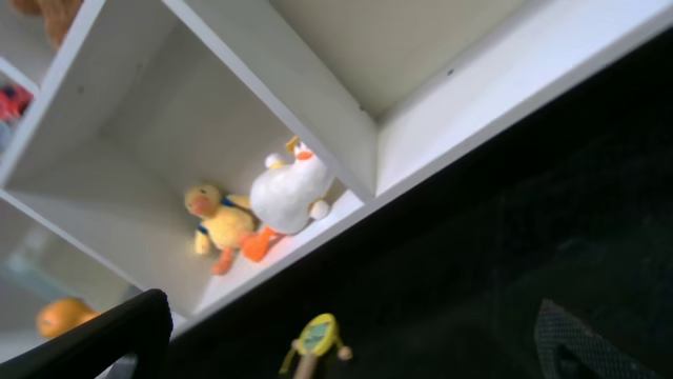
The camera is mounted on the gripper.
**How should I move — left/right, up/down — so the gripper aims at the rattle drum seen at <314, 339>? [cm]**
left by 2.5 cm, down by 24.2 cm

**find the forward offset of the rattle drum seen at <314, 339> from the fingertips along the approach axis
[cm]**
18.4 cm

